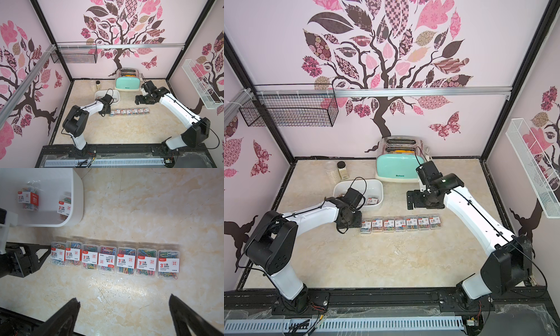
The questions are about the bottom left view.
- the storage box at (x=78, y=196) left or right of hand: left
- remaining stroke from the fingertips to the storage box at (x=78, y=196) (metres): 0.217
